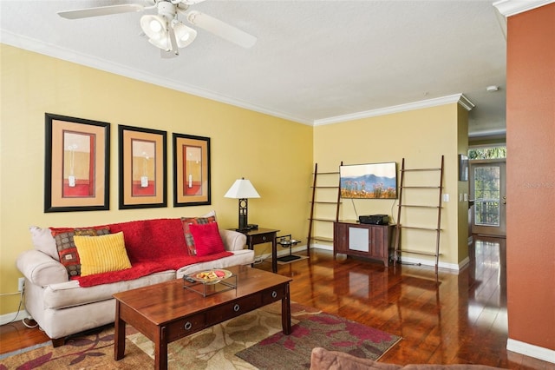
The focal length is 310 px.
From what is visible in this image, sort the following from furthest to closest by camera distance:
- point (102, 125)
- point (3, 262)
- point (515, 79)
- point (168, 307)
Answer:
point (102, 125)
point (3, 262)
point (515, 79)
point (168, 307)

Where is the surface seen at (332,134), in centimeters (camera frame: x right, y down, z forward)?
(111, -103, 622)

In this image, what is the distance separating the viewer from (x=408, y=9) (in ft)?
8.12

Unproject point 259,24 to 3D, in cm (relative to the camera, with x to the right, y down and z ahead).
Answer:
(-16, -140, 269)

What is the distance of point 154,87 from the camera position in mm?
3947

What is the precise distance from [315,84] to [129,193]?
2779 mm

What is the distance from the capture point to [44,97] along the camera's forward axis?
310 centimetres

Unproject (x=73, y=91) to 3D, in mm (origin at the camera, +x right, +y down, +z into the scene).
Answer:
(-2182, -996, 3289)

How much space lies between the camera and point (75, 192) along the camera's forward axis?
10.7 ft

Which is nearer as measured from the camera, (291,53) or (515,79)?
(515,79)

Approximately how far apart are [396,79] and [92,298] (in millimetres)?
4133

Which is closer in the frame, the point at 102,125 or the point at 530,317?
the point at 530,317

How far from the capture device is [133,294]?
7.43ft

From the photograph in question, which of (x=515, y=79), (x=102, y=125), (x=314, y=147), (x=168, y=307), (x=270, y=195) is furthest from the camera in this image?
(x=314, y=147)

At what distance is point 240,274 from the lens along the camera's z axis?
282 centimetres

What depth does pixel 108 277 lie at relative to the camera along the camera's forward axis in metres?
2.68

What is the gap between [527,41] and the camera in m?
2.36

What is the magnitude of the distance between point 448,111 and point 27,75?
5.44 m

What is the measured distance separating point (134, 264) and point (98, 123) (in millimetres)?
1614

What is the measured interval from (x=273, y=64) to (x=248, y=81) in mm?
648

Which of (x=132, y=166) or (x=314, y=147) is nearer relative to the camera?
(x=132, y=166)

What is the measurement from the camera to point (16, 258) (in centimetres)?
291

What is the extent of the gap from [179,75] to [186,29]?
1.74m
